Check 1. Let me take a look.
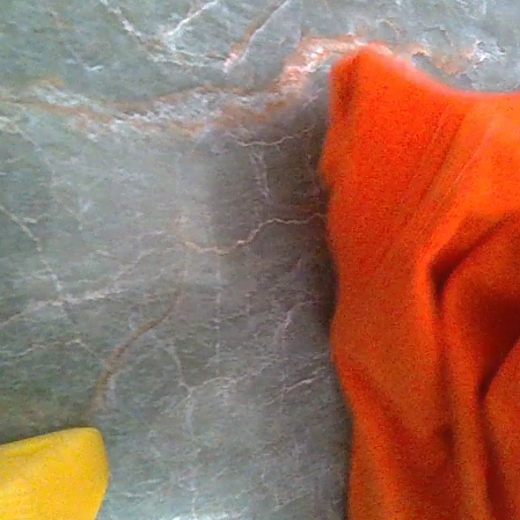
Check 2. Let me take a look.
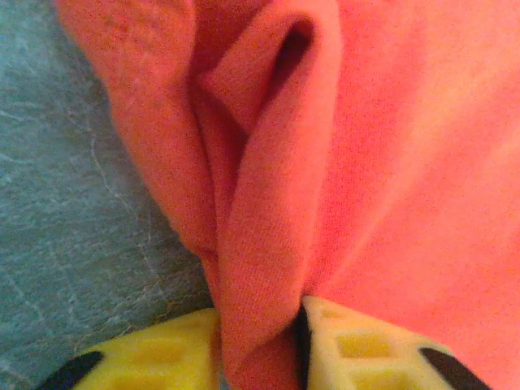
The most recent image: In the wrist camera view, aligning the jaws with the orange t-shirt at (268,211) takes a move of 0.1 inches right and 1.4 inches up.
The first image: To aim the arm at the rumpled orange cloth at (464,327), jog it 1.4 inches right and 0.4 inches up.
